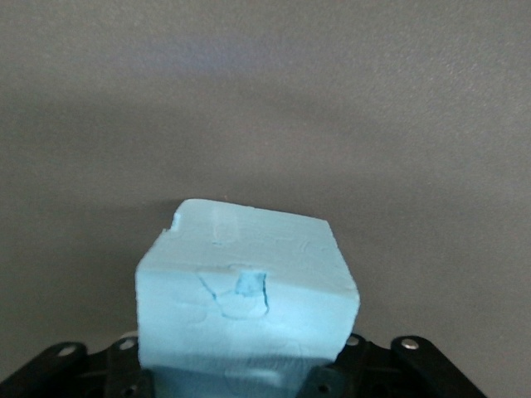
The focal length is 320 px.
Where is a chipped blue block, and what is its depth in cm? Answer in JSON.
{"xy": [247, 298], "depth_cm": 9.0}
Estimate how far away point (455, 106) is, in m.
0.128
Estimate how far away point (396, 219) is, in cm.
14.3
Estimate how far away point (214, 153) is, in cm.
13.1
